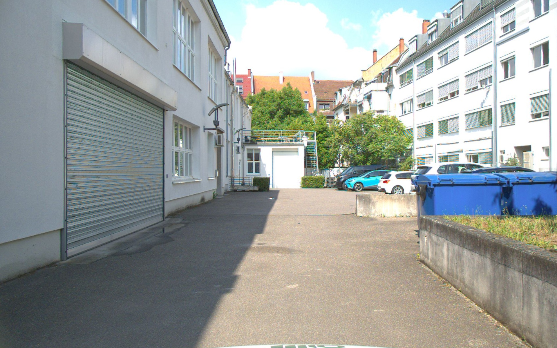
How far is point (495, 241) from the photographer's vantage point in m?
4.72

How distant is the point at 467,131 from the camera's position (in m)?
38.7

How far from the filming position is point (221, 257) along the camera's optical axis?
8139mm

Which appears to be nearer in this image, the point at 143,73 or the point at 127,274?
the point at 127,274

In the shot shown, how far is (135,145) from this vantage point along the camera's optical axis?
1163 centimetres

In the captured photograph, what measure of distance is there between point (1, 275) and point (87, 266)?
4.62 ft

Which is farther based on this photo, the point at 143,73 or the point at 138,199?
the point at 138,199

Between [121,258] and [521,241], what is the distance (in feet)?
20.4

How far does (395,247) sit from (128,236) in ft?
19.9

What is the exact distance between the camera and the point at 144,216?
12404 mm

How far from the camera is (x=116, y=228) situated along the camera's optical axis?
33.7ft

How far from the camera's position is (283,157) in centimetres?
4474

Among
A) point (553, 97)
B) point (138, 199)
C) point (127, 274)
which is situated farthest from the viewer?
point (553, 97)

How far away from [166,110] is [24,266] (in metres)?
8.05

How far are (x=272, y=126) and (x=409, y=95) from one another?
973 inches

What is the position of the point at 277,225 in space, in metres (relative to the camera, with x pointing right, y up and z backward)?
(-0.15, -1.41, -12.74)

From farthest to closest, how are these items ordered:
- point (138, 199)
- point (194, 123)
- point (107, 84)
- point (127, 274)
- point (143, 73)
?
1. point (194, 123)
2. point (138, 199)
3. point (143, 73)
4. point (107, 84)
5. point (127, 274)

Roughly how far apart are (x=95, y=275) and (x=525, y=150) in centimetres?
3241

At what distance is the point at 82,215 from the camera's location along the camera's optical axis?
849cm

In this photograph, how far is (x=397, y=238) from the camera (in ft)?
33.3

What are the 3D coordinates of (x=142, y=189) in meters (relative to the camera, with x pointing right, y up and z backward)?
(-3.63, -0.46, -12.04)

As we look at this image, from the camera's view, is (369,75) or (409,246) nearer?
(409,246)

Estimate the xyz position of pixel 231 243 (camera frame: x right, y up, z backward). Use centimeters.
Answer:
(-110, -147, -1006)
